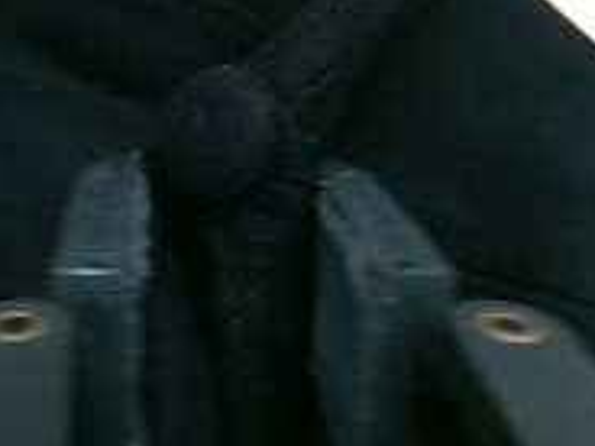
Find the top button and give the pixel. (Use "none" if it's out of view.)
Answer: (221, 127)
What is the true 3D distance from the point at (509, 114) to the point at (121, 334), in cm? Tell me briefly.
Answer: About 8.2 cm apart.
distance camera the point at (512, 321)
Report lengths in cm. Tell me briefly.
Answer: Estimated at 7.6 cm.
